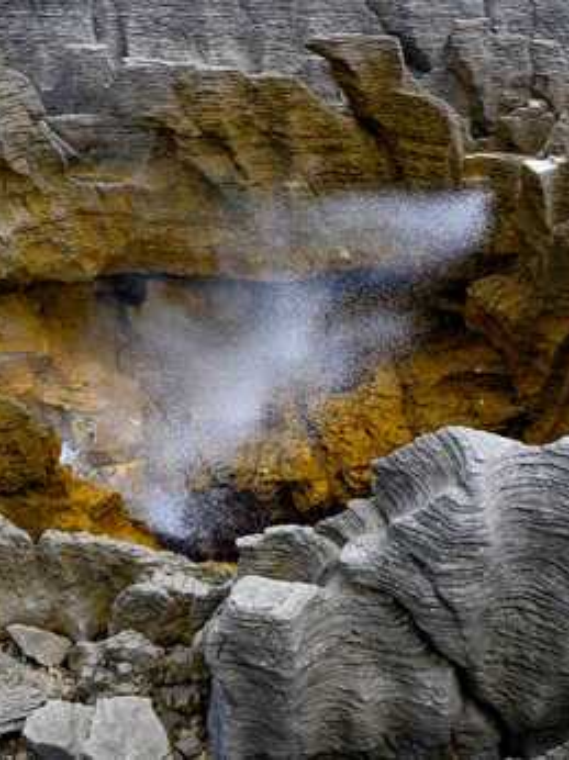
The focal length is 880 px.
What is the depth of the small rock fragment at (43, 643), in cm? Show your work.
Edges: (6, 630), (68, 655)
Actual size ≈ 38.3 cm
Size in the image = sqrt((68 - 6)^2 + (655 - 630)^2) = 67 px
Distance = focal length * actual size / size in the image = 880 * 38.3 / 67 = 503.0 cm
